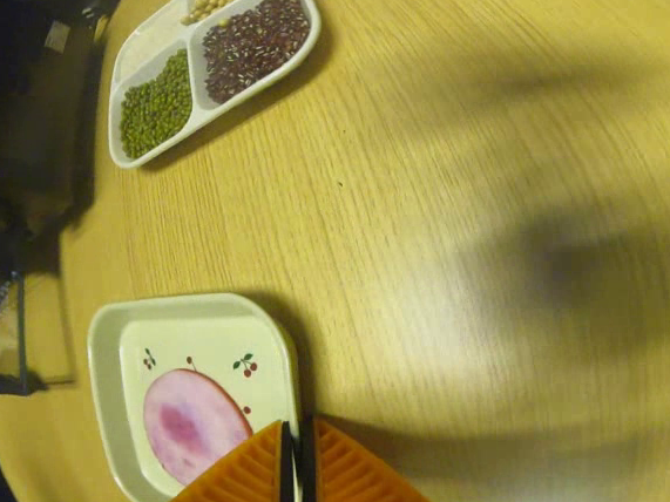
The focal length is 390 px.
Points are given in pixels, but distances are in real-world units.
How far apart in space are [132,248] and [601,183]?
23.5cm

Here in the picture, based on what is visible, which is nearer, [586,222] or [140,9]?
[586,222]

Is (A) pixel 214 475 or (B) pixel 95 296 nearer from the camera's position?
(A) pixel 214 475

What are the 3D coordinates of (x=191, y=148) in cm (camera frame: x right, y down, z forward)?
(-7.6, -6.5, 18.7)

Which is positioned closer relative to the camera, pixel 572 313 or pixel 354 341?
pixel 572 313

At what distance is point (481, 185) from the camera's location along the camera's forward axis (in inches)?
4.82

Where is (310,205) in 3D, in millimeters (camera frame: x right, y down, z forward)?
(-10, -21, 151)

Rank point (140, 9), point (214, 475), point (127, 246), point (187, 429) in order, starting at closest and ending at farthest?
point (214, 475), point (187, 429), point (127, 246), point (140, 9)

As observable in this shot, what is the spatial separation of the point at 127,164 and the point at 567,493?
0.278 m

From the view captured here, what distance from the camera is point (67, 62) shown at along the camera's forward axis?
8.91 inches

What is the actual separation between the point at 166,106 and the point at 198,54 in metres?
0.040

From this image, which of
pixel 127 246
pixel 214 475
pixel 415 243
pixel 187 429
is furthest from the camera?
pixel 127 246

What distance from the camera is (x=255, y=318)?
0.152 meters

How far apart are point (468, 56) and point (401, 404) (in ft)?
0.507

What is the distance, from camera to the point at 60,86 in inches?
8.51

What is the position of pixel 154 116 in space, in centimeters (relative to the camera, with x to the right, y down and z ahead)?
(-10.4, -9.2, 19.0)

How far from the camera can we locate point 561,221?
109 millimetres

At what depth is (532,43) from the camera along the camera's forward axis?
115mm

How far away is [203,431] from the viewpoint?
0.511 ft

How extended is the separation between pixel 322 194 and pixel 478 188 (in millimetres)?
61

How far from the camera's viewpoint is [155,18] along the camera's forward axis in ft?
0.674

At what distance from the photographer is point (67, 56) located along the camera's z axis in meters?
0.227

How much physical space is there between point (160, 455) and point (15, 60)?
34.1 cm
